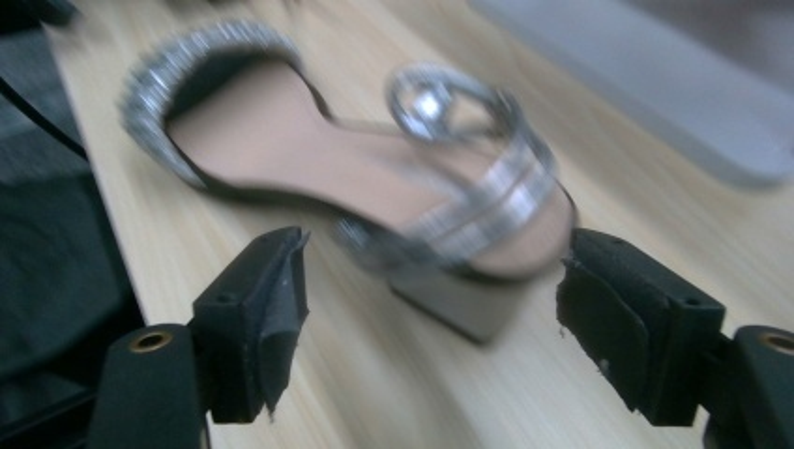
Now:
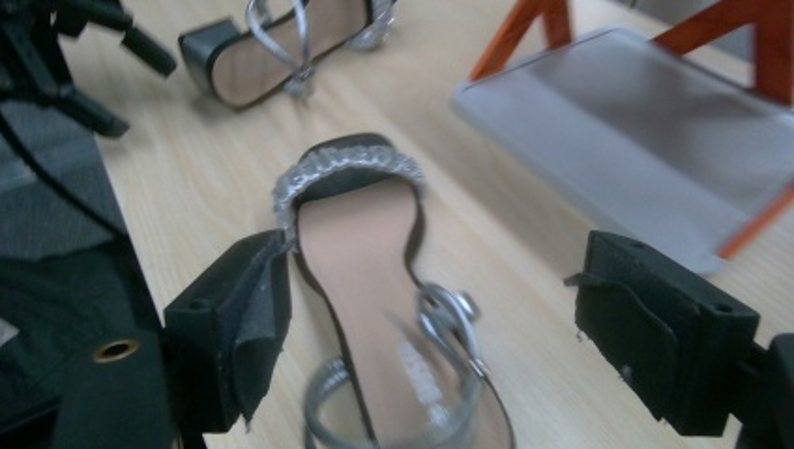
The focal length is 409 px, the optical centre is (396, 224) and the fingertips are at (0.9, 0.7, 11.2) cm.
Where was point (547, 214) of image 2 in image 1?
[582, 116]
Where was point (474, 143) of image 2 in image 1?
[494, 39]
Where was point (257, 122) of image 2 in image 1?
[237, 15]
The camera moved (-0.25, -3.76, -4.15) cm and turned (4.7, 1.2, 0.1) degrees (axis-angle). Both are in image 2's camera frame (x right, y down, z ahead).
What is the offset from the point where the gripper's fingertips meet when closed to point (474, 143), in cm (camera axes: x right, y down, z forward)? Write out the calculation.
Same point in image 1: (494, 39)
Lens distortion: small
With the camera's turn undone = (494, 39) rotated by (-4.7, -1.2, -0.1) degrees = (482, 79)
Shift in y = 79 - 143 = -64 px
Pixels from centre = 79 - 224 = -145 px
Depth = (focal length · move down - pixels from centre · move ahead) / shift = (409 · (-3.76) - (-145) · (-4.15)) / (-64) = (-1537.84 - 601.75) / (-64) = -2139.59 / (-64) = 33.4 cm
Right of the camera = (x - centre x) · depth / focal length = (474 - 396) · 33.4 / 409 = 6.4 cm
Down from the camera = (y - centre y) · depth / focal length = (143 - 224) · 33.4 / 409 = -6.6 cm
Offset = (right, down, depth) - fingertips = (6.4, -6.6, 33.4) - (0.9, 0.7, 11.2) = (5.5, -7.3, 22.2) cm
Between the fingers? no
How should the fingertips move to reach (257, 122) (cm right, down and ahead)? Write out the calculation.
Same point in image 1: (237, 15)
Lens distortion: small
With the camera's turn undone = (237, 15) rotated by (-4.7, -1.2, -0.1) degrees = (233, 54)
Shift in y = 54 - 122 = -68 px
Pixels from centre = 54 - 224 = -170 px
Depth = (focal length · move down - pixels from centre · move ahead) / shift = (409 · (-3.76) - (-170) · (-4.15)) / (-68) = (-1537.84 - 705.5) / (-68) = -2243.34 / (-68) = 33.0 cm
Right of the camera = (x - centre x) · depth / focal length = (257 - 396) · 33.0 / 409 = -11.2 cm
Down from the camera = (y - centre y) · depth / focal length = (122 - 224) · 33.0 / 409 = -8.2 cm
Offset = (right, down, depth) - fingertips = (-11.2, -8.2, 33.0) - (0.9, 0.7, 11.2) = (-12.1, -8.9, 21.8) cm
Between the fingers? no
